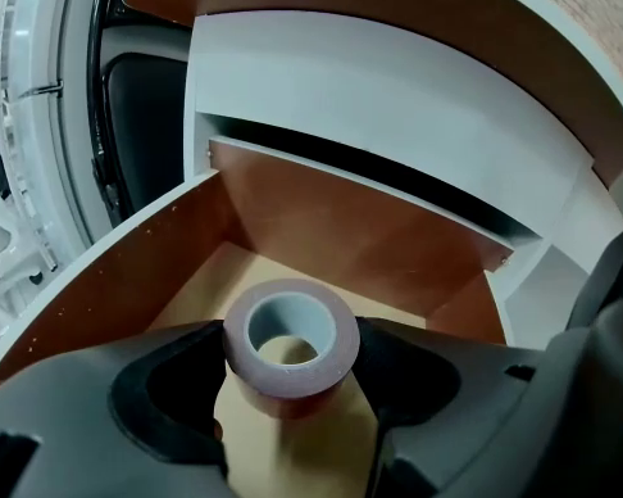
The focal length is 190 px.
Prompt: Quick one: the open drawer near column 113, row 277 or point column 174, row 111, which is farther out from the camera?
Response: point column 174, row 111

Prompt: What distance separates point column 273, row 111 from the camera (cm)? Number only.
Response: 10.5

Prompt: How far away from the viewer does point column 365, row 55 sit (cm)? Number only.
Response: 7.5

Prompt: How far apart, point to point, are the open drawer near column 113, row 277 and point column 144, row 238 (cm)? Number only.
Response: 3.5

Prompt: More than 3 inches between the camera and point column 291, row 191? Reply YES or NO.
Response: YES

